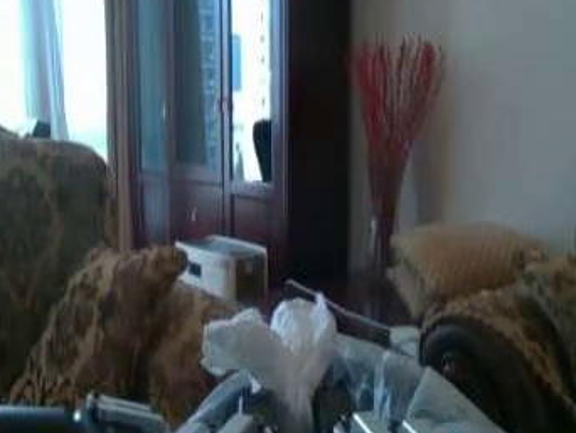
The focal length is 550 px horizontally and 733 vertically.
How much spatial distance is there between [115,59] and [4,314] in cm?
240.0

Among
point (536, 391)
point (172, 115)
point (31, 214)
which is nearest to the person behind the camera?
point (536, 391)

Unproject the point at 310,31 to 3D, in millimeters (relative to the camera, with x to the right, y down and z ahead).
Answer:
(96, -620, 2468)

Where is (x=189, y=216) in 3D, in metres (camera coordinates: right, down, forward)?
(-0.562, -0.002, 3.085)

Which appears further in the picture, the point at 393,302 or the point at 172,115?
the point at 172,115

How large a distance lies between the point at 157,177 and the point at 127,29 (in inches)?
31.29

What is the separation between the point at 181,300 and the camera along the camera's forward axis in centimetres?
125.4

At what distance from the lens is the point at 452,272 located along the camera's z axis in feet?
5.66

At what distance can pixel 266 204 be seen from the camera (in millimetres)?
2546

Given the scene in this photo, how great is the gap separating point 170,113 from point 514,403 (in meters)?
2.43

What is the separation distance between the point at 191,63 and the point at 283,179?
0.90 m

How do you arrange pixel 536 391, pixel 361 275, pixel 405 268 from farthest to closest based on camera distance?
pixel 361 275
pixel 405 268
pixel 536 391

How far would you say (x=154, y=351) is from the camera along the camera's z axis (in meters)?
1.20

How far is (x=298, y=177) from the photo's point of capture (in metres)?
2.47

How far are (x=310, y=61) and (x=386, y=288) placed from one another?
2.762ft

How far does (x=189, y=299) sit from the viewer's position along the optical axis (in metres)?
1.25

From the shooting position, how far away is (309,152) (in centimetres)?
250.3

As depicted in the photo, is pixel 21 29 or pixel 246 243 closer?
pixel 246 243

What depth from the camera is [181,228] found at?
10.305 feet

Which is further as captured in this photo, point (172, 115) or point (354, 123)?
point (172, 115)

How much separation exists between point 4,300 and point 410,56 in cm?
173.8

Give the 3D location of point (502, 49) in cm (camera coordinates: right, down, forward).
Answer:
(80.6, -47.3, 212.6)

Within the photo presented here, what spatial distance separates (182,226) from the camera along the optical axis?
314.2cm
